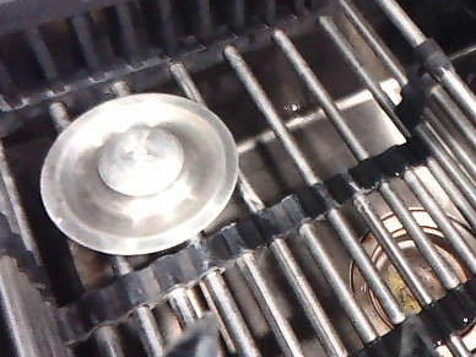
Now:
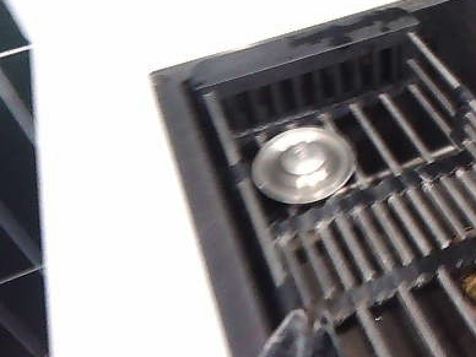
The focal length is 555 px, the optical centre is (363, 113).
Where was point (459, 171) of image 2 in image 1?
[409, 172]
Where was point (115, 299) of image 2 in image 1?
out of view
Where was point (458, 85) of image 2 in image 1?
[421, 39]
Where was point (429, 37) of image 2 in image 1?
out of view
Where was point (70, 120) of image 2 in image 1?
out of view
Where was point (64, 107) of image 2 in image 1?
out of view
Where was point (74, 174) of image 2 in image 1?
out of view
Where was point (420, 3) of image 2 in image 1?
out of view
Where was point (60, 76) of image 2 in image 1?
out of view
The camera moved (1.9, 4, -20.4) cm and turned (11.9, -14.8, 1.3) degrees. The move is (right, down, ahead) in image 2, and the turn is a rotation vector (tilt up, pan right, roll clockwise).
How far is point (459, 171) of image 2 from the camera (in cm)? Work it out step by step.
Match in image 1: (409, 172)
Lens distortion: small
With the camera's turn undone = (409, 172) rotated by (-11.9, 14.8, -1.3) degrees = (569, 298)
Disparity in y = 298 - 171 = 127 px
Pixels from centre = 298 - 113 = 185 px
Depth = (focal length * move down - pixels from centre * move ahead) / disparity = (555 * 4 - 185 * (-20.4)) / 127 = (2220 - (-3774)) / 127 = 5994 / 127 = 47.2 cm
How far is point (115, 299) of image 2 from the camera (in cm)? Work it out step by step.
Match in image 1: out of view, so can't triangulate
Estimated depth ≈ 32.8 cm
